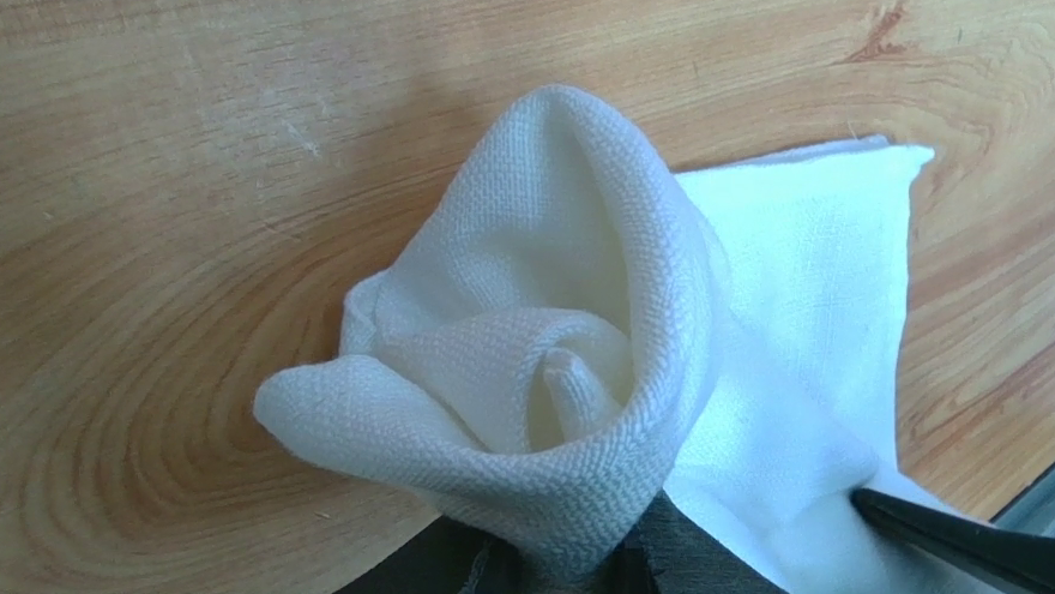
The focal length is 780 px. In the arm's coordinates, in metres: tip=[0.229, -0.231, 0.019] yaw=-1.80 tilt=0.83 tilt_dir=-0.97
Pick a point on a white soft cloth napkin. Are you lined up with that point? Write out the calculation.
White soft cloth napkin: pixel (624, 334)
Where the gripper would land if lowered straight down: (527, 438)
Error right in the image ≈ -0.009 m, ignoring height (the point only appears right of the landing spot because of the viewpoint)
Error up in the image ≈ 0.033 m
Image right, in the arm's axes = (cos(yaw), sin(yaw)) = (cos(-1.80), sin(-1.80)) = (-0.227, -0.974)
Image up, in the arm's axes = (-sin(yaw), cos(yaw)) = (0.974, -0.227)
Move = error right × image right + error up × image up = -0.009 × (-0.227, -0.974) + 0.033 × (0.974, -0.227) = (0.034, 0.001) m
Goal = tip + move = (0.229, -0.231) + (0.034, 0.001) = (0.263, -0.230) m
Length of the move = √(0.034² + 0.001²) = 0.034 m
Lined up (within 0.02 m)? 0.034 ≥ 0.02, so no
